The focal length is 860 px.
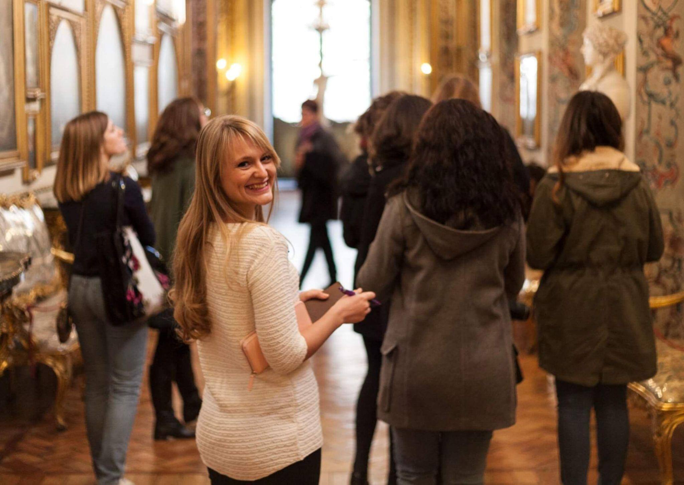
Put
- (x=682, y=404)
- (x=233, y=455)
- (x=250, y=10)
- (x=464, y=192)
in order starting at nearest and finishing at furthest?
(x=233, y=455), (x=464, y=192), (x=682, y=404), (x=250, y=10)

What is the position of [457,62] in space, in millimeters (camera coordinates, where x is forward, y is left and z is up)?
(16812, -2273, 3529)

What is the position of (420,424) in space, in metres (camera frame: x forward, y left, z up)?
(2.79, -0.26, -0.59)

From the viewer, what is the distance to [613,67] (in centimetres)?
552

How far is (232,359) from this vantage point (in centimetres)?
222

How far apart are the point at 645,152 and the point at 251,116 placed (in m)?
16.1

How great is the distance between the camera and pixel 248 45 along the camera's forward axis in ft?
68.7

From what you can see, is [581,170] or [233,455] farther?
[581,170]

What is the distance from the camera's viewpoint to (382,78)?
2145cm

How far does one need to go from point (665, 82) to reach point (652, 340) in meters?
2.59

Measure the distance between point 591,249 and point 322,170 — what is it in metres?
5.05

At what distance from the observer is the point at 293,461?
2.21 meters

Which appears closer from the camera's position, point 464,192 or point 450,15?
point 464,192

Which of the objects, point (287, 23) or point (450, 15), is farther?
point (287, 23)

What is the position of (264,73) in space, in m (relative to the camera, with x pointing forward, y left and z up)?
(21.08, 1.91, 4.17)

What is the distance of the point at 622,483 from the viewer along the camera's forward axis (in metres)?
4.08

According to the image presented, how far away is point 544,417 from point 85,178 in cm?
300

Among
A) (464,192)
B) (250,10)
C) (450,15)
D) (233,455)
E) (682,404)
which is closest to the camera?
(233,455)

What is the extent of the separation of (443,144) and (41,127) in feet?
14.5

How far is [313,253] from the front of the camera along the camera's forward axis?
326 inches

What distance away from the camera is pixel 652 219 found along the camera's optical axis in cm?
332

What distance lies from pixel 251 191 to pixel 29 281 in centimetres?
386

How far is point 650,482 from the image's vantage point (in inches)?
161
